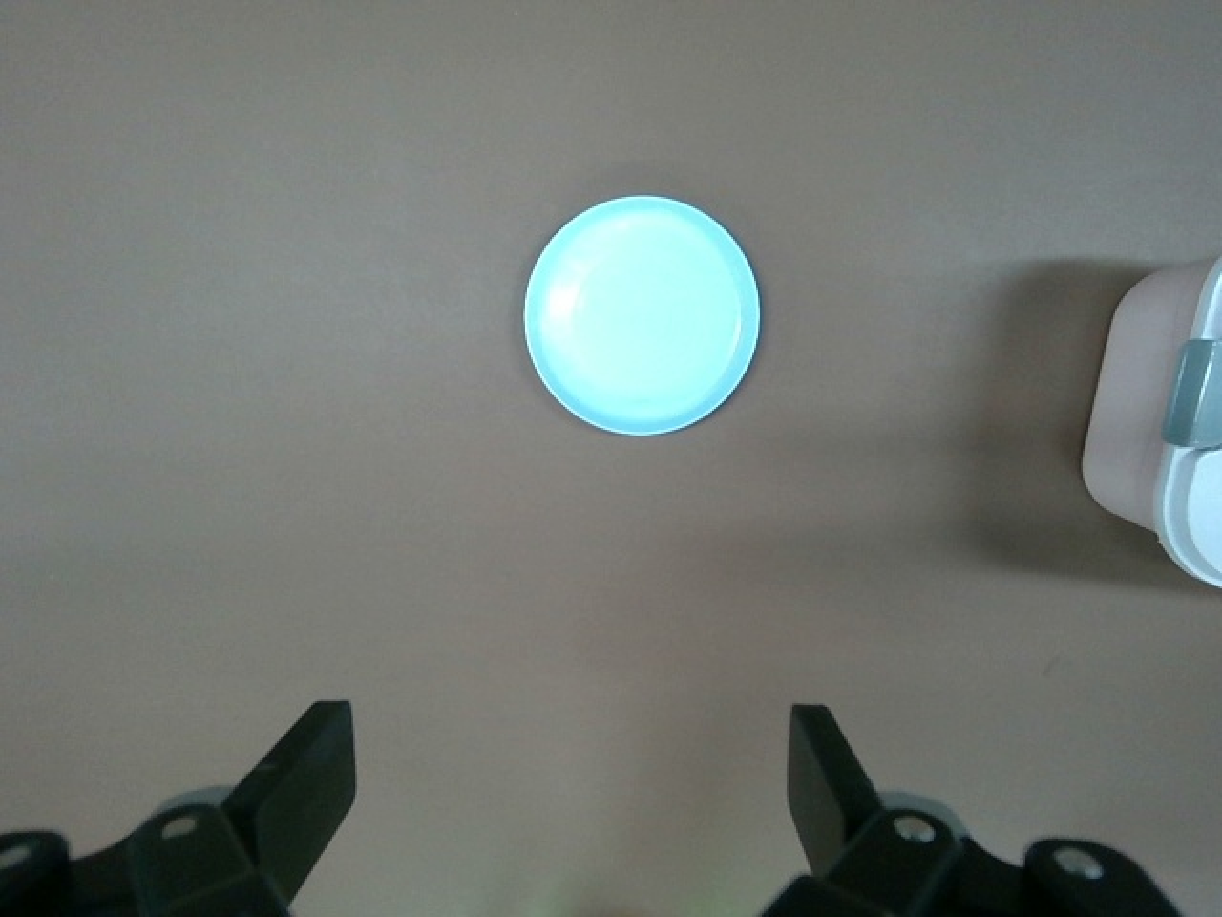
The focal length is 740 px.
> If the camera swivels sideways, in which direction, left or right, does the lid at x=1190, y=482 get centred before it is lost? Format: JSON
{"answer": "right"}
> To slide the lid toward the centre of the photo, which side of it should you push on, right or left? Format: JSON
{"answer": "right"}
